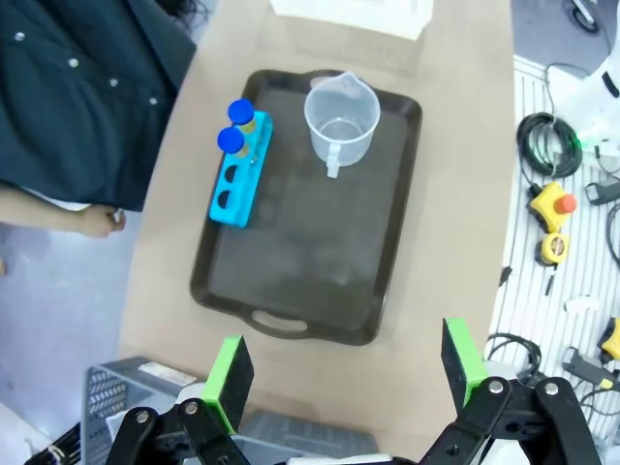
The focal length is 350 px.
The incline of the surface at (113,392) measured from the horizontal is 88 deg.
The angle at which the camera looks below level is 83 deg.
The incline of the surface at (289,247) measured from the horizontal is 0 deg.
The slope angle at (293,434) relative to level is 85 deg.
